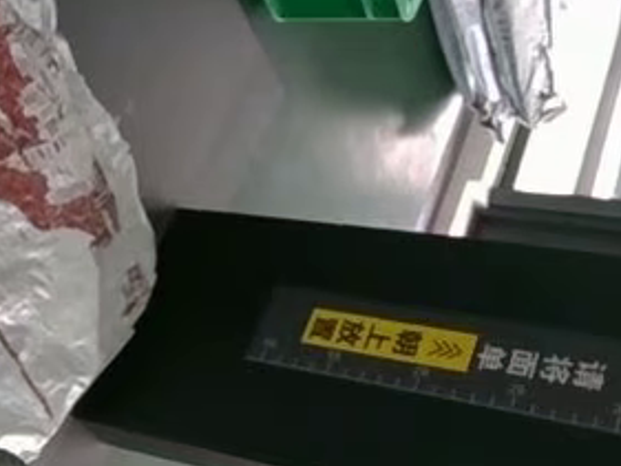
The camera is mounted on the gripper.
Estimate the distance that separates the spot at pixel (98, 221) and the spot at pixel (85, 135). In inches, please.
About 1.8 in

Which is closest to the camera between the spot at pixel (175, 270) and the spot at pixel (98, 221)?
The spot at pixel (98, 221)

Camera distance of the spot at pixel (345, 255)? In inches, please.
About 20.8 in

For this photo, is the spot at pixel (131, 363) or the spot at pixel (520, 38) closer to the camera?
The spot at pixel (131, 363)

